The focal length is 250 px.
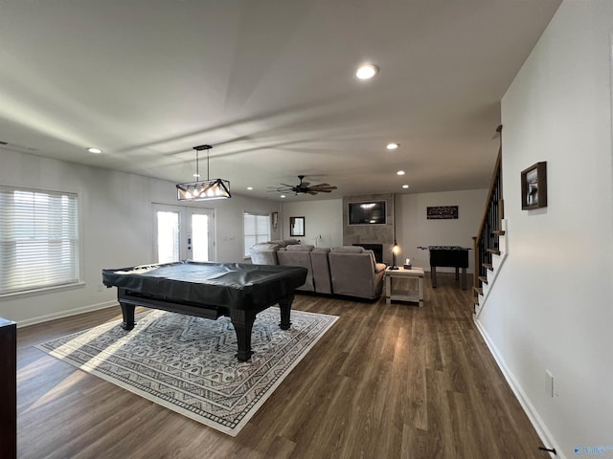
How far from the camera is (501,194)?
2734mm

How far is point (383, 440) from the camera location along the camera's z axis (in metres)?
1.55

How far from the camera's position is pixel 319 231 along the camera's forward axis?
364 inches

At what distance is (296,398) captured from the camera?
6.41ft

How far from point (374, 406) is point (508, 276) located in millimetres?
1606

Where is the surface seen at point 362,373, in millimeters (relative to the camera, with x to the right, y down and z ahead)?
(517, 1331, 2285)

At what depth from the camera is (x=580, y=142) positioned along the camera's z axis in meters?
1.18

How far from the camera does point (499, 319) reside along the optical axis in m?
2.43

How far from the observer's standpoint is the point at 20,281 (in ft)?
11.6

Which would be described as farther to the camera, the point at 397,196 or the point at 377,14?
the point at 397,196

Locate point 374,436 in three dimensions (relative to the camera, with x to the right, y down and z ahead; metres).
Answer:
(0.43, 1.32, 1.58)

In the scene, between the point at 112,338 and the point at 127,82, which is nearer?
the point at 127,82

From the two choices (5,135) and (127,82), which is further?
(5,135)

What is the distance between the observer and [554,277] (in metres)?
1.45

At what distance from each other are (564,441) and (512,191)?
1694mm

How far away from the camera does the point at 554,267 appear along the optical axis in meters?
1.45

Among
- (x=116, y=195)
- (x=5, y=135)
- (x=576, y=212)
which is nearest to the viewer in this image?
(x=576, y=212)

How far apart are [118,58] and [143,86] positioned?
33 cm

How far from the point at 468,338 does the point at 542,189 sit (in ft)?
6.99

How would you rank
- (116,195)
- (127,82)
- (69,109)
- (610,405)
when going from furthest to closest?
(116,195), (69,109), (127,82), (610,405)

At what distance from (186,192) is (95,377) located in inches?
89.8

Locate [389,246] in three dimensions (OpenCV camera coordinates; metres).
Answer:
(2.62, 0.53, 7.82)

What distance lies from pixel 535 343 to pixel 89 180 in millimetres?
6062
